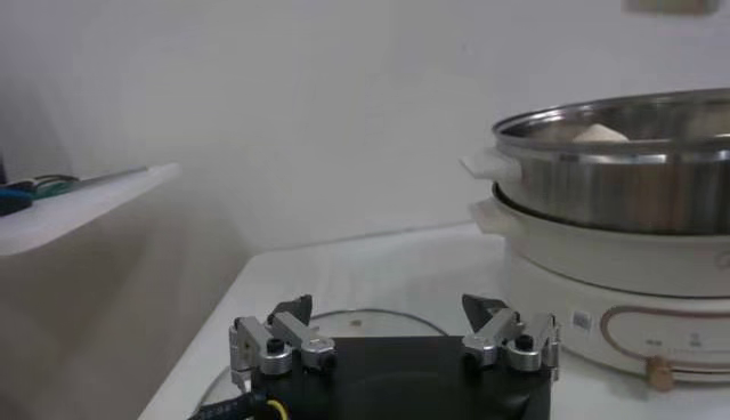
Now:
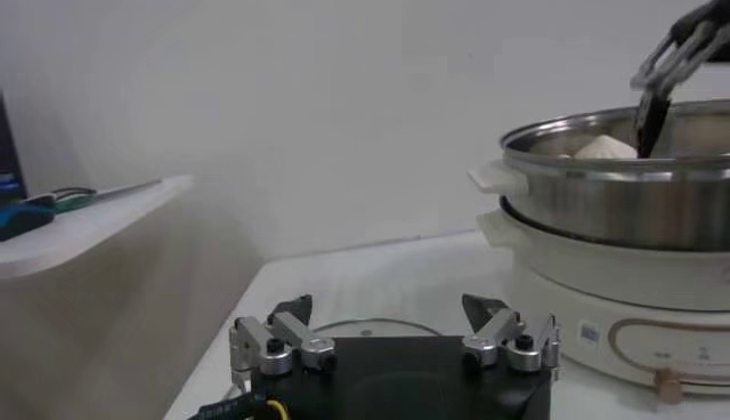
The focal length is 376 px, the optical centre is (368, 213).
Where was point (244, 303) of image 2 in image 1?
[233, 294]
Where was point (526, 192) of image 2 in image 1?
[519, 177]
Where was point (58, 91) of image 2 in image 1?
[40, 76]
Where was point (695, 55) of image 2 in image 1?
moved
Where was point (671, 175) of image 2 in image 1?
[665, 157]
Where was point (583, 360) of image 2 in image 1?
[574, 348]
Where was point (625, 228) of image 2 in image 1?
[618, 213]
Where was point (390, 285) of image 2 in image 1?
[381, 276]
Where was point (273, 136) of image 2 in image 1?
[263, 124]
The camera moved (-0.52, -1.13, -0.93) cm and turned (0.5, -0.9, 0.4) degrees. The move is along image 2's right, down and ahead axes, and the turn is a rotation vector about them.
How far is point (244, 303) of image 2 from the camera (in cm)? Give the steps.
Same point in image 1: (233, 294)
Lens distortion: small
Without the rotation = (233, 294) rotated by (-0.5, 0.9, -0.4) degrees = (240, 298)
Shift in y = 298 - 303 = -5 px, too small to triangulate
Estimated depth ≈ 62.4 cm
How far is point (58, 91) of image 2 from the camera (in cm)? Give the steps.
Same point in image 1: (40, 76)
Lens distortion: small
Without the rotation = (40, 76) rotated by (-0.5, 0.9, -0.4) degrees = (50, 84)
Shift in x = 50 - 58 = -8 px, too small to triangulate
Estimated depth ≈ 67.1 cm
